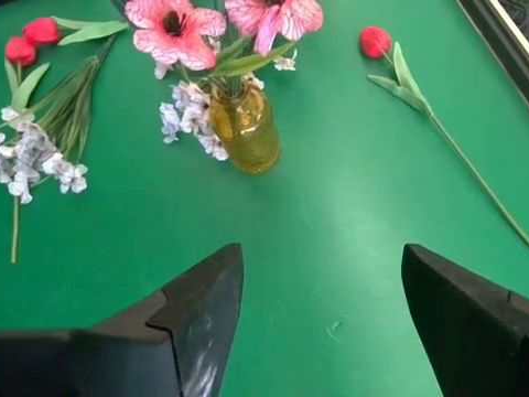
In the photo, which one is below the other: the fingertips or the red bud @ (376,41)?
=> The fingertips appear below the red bud @ (376,41) in the photo.
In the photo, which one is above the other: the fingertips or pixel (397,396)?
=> The fingertips appear above pixel (397,396) in the photo.
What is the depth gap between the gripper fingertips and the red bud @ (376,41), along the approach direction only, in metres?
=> Estimated 0.399 metres.
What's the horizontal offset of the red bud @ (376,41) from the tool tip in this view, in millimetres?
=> About 97 millimetres right.
